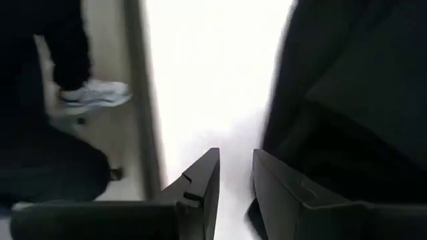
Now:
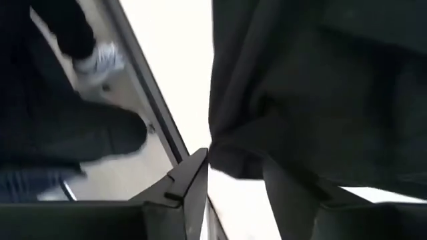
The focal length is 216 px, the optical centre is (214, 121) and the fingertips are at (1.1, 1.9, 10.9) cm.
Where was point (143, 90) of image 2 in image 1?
[138, 132]
